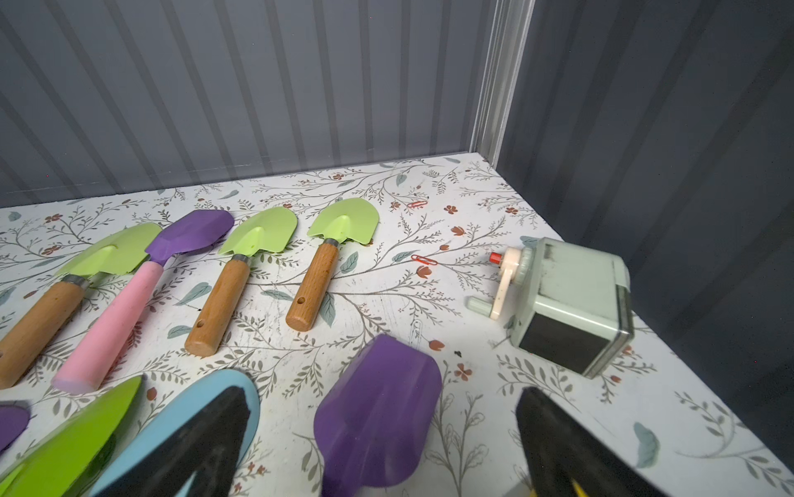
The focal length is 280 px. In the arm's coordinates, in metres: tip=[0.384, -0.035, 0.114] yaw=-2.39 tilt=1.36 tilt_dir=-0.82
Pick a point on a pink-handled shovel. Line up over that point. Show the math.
Pink-handled shovel: pixel (379, 413)
Where the gripper would land: (387, 478)
Offset right in the image ≈ -0.005 m
Offset up in the image ≈ 0.029 m
Image right, in the arm's axes = (cos(yaw), sin(yaw)) = (cos(-2.39), sin(-2.39)) = (-0.731, -0.683)
Image up, in the arm's axes = (-sin(yaw), cos(yaw)) = (0.683, -0.731)
Move = offset right * image right + offset up * image up = -0.005 * (-0.731, -0.683) + 0.029 * (0.683, -0.731) = (0.023, -0.018) m
Goal = tip + move = (0.384, -0.035) + (0.023, -0.018) = (0.407, -0.053) m
Distance to move = sqrt(0.023^2 + (-0.018)^2) = 0.029 m
Lined up to begin with (within 0.02 m)? 0.029 >= 0.02, so no
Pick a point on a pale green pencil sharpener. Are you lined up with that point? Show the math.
Pale green pencil sharpener: pixel (567, 305)
Where the gripper would land: (387, 478)
Offset right in the image ≈ 0.118 m
Offset up in the image ≈ 0.076 m
Image right, in the arm's axes = (cos(yaw), sin(yaw)) = (cos(-2.39), sin(-2.39)) = (-0.731, -0.683)
Image up, in the arm's axes = (-sin(yaw), cos(yaw)) = (0.683, -0.731)
Move = offset right * image right + offset up * image up = 0.118 * (-0.731, -0.683) + 0.076 * (0.683, -0.731) = (-0.034, -0.136) m
Goal = tip + move = (0.384, -0.035) + (-0.034, -0.136) = (0.350, -0.171) m
Distance to move = sqrt((-0.034)^2 + (-0.136)^2) = 0.140 m
Lined up (within 0.02 m)? 0.140 >= 0.02, so no
